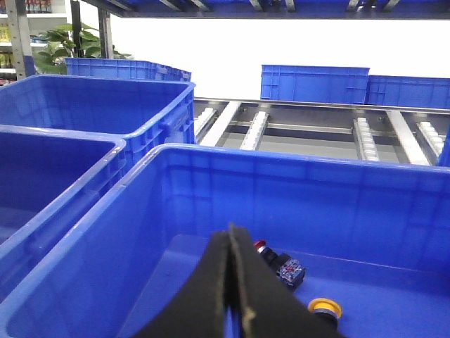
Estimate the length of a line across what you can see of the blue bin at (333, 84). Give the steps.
True size ≈ 41.5 cm
Edges: (262, 81), (366, 86)
Size in the image = sqrt((366 - 262)^2 + (86 - 81)^2) = 104 px
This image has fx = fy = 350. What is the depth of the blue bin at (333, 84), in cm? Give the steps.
Distance from the camera = focal length * true size / size in the image = 350 * 41.5 / 104 = 139.7 cm
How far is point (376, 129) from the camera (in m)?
1.06
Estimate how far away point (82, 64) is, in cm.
163.0
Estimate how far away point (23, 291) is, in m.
0.27
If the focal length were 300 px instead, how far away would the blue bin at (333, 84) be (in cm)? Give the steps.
Distance from the camera = focal length * true size / size in the image = 300 * 41.5 / 104 = 119.7 cm
